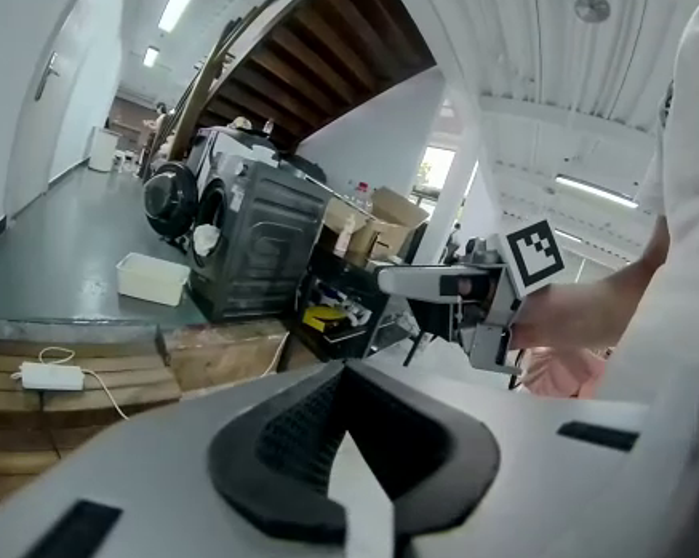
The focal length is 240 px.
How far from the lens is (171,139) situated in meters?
2.11

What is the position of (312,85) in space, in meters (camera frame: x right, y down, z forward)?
(-0.376, -2.005, 1.998)

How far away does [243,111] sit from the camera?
2.21 metres

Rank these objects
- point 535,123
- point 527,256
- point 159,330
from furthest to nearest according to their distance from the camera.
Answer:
point 535,123, point 159,330, point 527,256

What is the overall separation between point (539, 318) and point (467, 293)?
8.4 centimetres

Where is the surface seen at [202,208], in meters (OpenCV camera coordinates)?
(-0.885, -0.399, 1.257)

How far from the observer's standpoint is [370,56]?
1682 mm

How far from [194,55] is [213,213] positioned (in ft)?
13.14

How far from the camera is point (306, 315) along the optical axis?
4.865ft

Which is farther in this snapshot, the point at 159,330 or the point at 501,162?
the point at 501,162

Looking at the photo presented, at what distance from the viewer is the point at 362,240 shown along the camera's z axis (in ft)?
5.16

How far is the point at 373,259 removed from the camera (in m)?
1.57

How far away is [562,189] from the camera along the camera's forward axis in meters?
2.85

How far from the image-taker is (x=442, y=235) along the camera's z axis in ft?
9.07

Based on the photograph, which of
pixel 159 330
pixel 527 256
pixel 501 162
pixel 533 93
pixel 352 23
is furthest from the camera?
pixel 501 162

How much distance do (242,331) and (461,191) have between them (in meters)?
2.66

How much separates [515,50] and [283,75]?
2130mm

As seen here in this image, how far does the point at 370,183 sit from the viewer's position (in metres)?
2.28

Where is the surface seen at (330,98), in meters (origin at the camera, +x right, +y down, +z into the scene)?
(-0.203, -2.015, 2.226)

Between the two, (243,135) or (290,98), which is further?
(290,98)

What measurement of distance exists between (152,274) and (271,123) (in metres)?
1.51

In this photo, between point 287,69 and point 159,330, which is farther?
point 287,69

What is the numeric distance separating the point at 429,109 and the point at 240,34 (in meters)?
2.04
